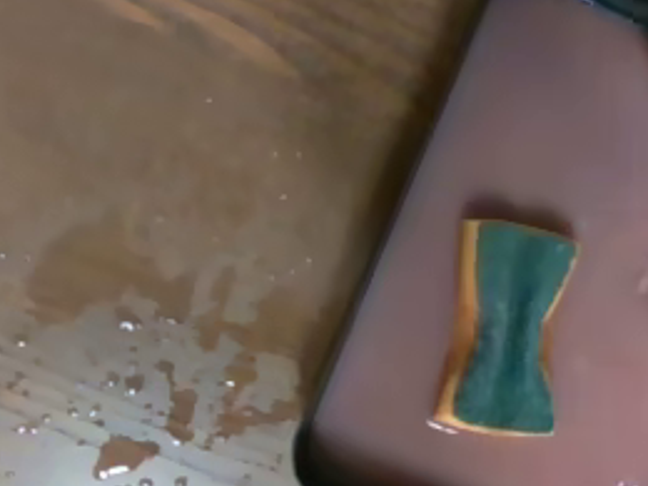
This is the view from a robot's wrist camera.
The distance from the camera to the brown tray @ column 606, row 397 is 0.367 m.
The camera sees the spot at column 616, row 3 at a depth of 0.379 m.
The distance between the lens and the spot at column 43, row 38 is 0.370 m.
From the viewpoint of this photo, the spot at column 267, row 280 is 0.366 m away.
